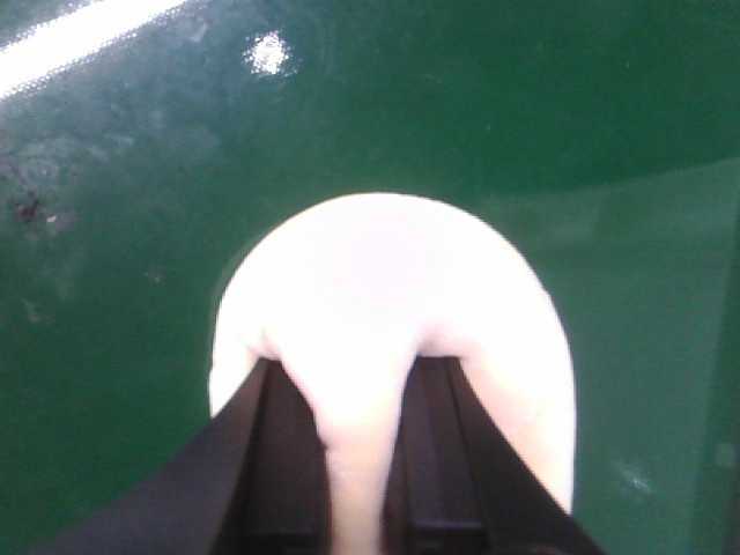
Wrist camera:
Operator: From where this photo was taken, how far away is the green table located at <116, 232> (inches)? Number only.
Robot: 6.5
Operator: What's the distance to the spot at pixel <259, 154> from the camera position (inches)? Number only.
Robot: 6.7
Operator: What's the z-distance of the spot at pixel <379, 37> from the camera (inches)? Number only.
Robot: 6.8
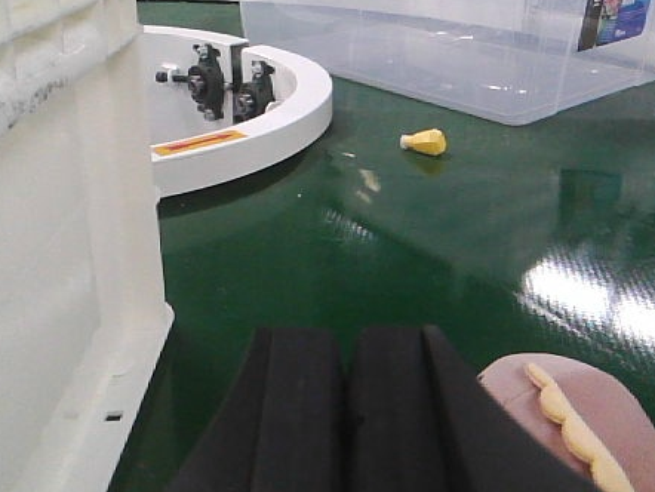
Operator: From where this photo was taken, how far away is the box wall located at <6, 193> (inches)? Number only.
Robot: 10.0
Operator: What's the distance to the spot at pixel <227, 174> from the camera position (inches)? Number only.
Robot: 25.4
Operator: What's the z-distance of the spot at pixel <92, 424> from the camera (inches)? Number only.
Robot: 14.0
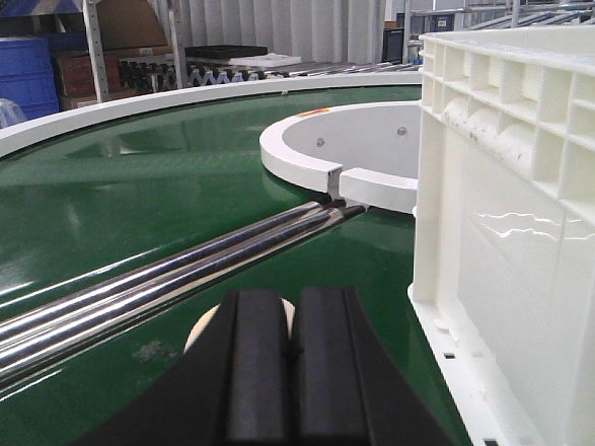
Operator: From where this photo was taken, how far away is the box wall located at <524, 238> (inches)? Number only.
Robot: 9.5
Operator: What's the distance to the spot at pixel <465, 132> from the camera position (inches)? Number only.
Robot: 11.8
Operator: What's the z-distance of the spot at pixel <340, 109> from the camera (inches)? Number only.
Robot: 41.3
